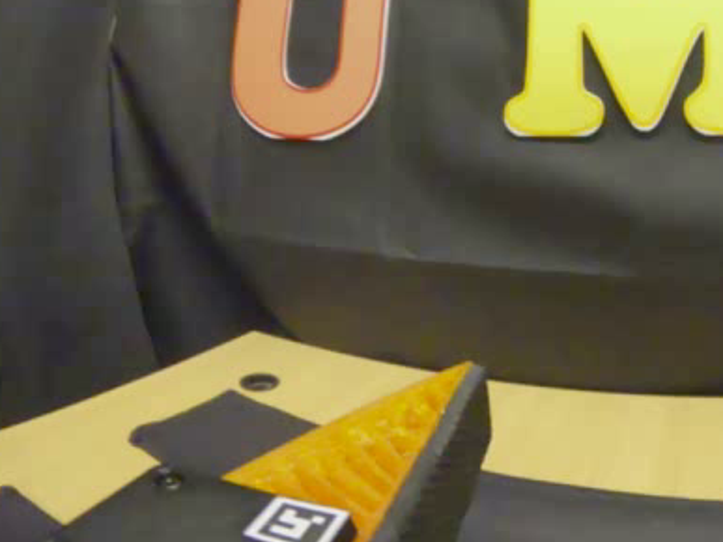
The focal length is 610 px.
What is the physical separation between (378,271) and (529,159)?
295 millimetres

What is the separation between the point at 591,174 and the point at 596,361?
0.28 metres

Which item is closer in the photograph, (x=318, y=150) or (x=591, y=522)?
(x=591, y=522)

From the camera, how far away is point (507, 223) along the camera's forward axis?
75.2 cm

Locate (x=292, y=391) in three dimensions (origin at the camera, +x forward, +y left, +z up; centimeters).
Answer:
(83.6, 10.7, -18.8)

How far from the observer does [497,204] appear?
749mm

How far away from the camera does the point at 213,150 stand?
101.9 centimetres

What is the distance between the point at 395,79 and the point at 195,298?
64.7cm

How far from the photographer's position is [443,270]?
82.1 centimetres

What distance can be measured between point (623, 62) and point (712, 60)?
108 millimetres

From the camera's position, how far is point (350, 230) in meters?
0.89

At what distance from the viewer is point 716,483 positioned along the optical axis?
0.48 m

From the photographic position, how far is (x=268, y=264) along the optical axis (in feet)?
3.32

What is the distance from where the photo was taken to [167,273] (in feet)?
3.81

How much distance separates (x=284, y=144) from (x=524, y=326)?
1.514 feet

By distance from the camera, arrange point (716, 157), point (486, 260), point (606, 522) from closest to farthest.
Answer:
point (606, 522) < point (716, 157) < point (486, 260)

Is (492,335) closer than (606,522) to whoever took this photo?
No

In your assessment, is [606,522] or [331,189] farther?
[331,189]

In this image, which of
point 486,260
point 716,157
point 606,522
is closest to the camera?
point 606,522

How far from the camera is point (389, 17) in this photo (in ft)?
2.52

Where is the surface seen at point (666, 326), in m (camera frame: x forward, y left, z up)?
(0.680, -0.362, -0.089)

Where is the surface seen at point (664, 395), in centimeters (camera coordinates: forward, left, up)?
(70.7, -36.7, -19.8)

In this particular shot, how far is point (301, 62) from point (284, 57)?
3.6cm
